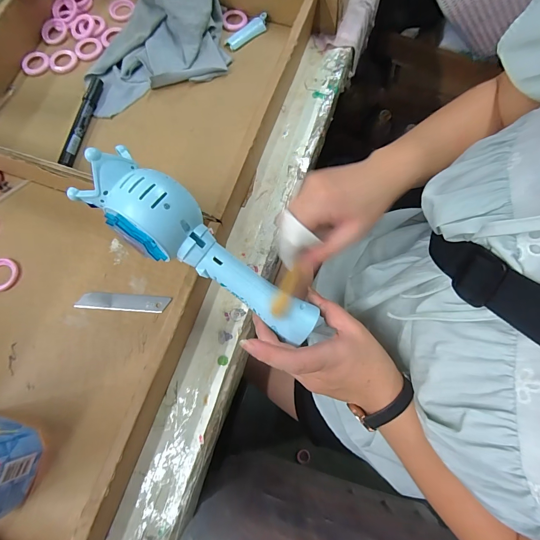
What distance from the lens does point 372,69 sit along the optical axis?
0.776 m

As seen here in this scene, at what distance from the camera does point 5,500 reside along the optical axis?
0.261m

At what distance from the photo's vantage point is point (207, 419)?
0.316 m

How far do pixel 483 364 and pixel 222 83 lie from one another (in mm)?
431

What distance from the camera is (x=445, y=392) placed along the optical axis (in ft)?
0.739

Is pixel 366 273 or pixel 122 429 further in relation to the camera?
pixel 366 273

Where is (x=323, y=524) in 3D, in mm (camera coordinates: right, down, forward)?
(83, 396, 491)

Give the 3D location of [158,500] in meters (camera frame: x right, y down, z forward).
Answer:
(-0.105, 0.217, 0.297)

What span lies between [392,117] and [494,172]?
0.784 metres

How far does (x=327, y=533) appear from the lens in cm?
47.0

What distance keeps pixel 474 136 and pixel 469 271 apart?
0.153m

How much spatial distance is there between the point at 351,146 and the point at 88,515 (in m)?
0.974

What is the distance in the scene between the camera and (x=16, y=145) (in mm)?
396

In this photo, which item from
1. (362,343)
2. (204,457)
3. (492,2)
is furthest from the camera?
(492,2)

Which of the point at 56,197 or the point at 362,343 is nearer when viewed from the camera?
the point at 362,343

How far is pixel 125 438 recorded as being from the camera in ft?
0.857

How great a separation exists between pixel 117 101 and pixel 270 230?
269 millimetres

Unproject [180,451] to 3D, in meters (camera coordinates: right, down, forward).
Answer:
(-0.087, 0.177, 0.309)

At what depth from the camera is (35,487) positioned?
0.296 m

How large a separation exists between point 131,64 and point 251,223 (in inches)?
10.72

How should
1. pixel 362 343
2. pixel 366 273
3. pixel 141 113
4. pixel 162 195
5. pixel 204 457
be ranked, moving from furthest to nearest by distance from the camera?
pixel 141 113
pixel 366 273
pixel 204 457
pixel 362 343
pixel 162 195

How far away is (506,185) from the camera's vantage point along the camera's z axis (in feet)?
0.687

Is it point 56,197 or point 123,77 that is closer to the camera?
point 56,197
